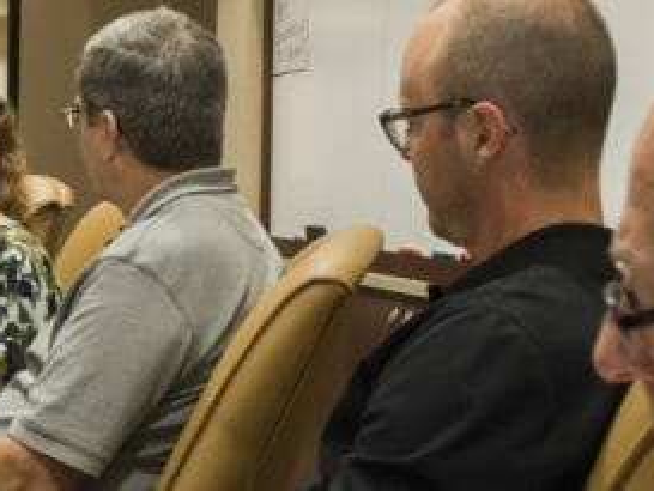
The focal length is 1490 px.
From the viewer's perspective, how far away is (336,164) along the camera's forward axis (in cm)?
379

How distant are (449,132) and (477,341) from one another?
0.27 m

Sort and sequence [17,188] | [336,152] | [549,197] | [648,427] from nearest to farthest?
[648,427] < [549,197] < [17,188] < [336,152]

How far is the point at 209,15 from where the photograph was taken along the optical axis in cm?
571

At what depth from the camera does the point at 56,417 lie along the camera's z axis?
5.64 feet

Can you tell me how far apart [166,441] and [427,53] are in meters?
0.63

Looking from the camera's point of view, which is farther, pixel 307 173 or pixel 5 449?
pixel 307 173

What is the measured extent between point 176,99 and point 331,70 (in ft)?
6.34

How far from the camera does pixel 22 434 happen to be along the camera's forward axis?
68.3 inches

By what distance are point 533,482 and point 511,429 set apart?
0.05m

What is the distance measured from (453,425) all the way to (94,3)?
17.3ft

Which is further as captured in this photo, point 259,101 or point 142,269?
point 259,101

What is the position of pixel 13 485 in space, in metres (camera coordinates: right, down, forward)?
(-0.37, 0.28, 1.74)

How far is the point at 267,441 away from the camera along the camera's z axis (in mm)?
1598

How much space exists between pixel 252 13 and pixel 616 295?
3.84 meters

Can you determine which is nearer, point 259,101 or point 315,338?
point 315,338

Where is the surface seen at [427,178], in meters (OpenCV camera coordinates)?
(0.10, -0.07, 1.48)

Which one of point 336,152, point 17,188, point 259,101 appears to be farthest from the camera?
point 259,101

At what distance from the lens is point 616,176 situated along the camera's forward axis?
7.81 ft

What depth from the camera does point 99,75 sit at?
2004mm

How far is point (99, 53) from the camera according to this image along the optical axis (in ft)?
6.61

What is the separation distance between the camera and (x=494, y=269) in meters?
1.35

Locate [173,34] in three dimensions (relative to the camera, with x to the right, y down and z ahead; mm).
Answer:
(-205, -283, 1997)
